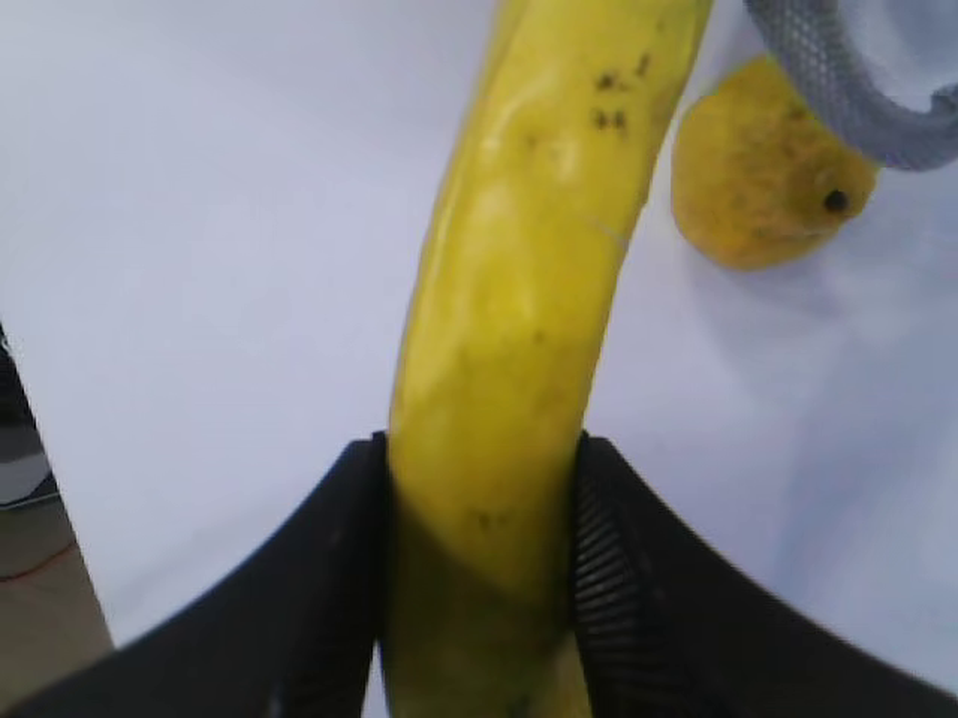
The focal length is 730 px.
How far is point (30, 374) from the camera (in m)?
0.288
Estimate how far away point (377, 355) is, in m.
0.301
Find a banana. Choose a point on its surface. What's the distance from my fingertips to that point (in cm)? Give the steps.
Where the fingertips would meet: pixel (475, 485), depth ≈ 12.1 cm
Banana: pixel (544, 193), depth ≈ 10.4 cm
Ahead = object depth − fingertip depth = 10.4 − 12.1 = -1.7 cm
Right of the fingertips ≈ 1.0 cm
Down from the fingertips ≈ -4.5 cm
Straight-line distance = √(ahead² + right² + down²) = √((-1.7)² + 1.0² + (-4.5)²) = 4.9 cm
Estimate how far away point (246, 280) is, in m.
0.292
